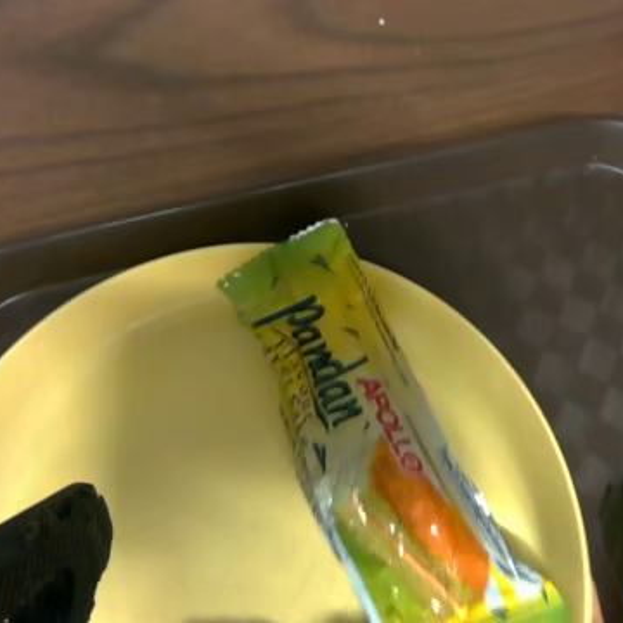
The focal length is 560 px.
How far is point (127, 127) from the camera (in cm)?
21.6
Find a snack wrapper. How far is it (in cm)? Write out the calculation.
Position in the image: (395, 500)
Opposite edges: (308, 498), (436, 422)
Size in the image = √((436 - 308)² + (498 - 422)²) = 149 px
Physical size ≈ 4.4 cm
Distance from the camera = focal length · physical size / size in the image = 560 · 4.4 / 149 = 16.5 cm
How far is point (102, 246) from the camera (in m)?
0.20
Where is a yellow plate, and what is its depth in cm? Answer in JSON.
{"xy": [123, 404], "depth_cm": 17.6}
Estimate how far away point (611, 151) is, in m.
0.23
